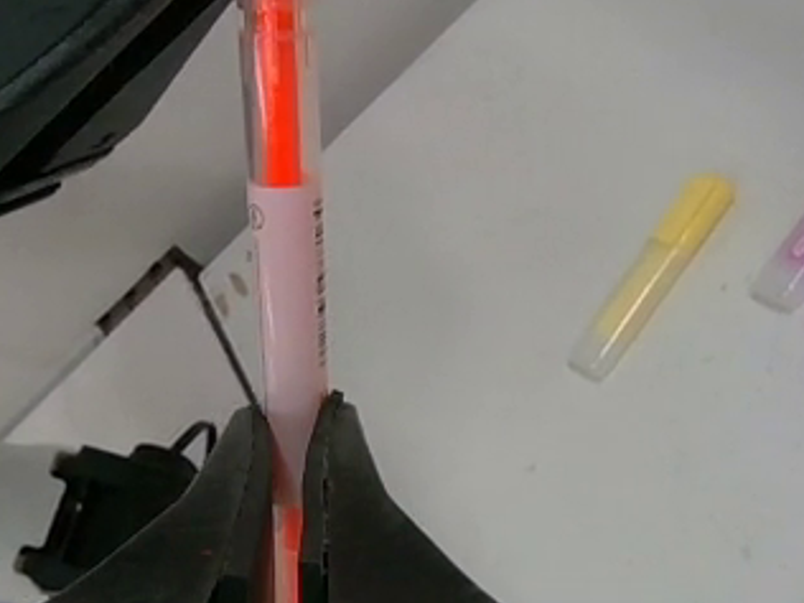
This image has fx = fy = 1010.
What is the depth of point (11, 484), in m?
0.457
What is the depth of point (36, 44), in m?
0.133
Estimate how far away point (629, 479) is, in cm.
46.4
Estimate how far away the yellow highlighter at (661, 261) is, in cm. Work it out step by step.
Real span ≈ 11.7 cm
Opposite edges: (582, 372), (720, 180)
Span in pixels = √((720 − 582)² + (372 − 180)²) = 236 px
Depth = focal length × real span ÷ span in pixels = 1010 × 11.7 ÷ 236 = 50.1 cm
